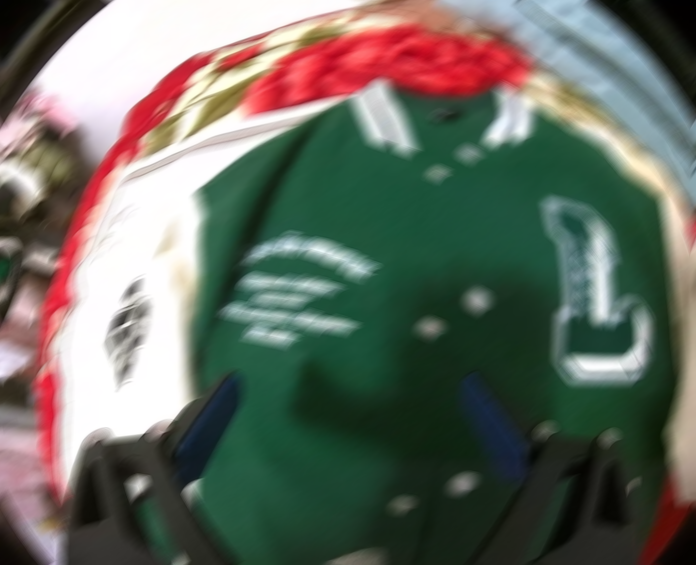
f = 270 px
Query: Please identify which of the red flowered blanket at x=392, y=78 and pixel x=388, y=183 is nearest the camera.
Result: That's pixel x=388, y=183.
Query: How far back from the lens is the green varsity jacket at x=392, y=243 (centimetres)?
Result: Maybe 17.8 cm.
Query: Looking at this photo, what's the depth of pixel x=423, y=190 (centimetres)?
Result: 18.6 cm, roughly.
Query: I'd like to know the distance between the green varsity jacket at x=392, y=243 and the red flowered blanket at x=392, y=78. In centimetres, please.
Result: Somewhere around 28.2 cm.
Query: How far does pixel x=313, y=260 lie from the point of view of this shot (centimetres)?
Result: Roughly 18.7 cm from the viewpoint.
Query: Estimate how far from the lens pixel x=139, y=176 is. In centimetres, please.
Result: 32.8 cm or so.
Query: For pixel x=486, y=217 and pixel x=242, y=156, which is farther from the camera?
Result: Pixel x=242, y=156 is more distant.
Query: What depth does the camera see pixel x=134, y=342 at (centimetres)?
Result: Its depth is about 19.8 cm.
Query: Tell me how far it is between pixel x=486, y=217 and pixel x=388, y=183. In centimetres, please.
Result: Roughly 8.0 cm in a straight line.
